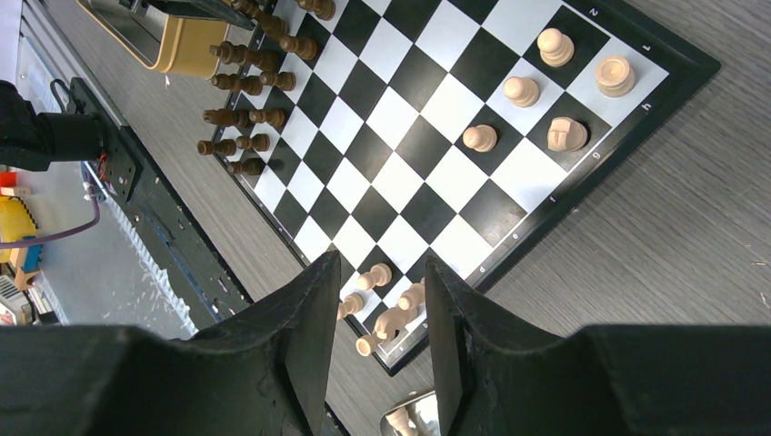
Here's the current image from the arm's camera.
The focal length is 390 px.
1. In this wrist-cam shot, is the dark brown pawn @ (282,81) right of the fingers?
No.
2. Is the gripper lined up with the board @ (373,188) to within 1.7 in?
No.
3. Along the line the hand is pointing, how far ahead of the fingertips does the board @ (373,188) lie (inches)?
Approx. 4.8 in.
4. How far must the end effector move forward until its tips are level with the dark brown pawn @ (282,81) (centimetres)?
Approx. 20.2 cm.
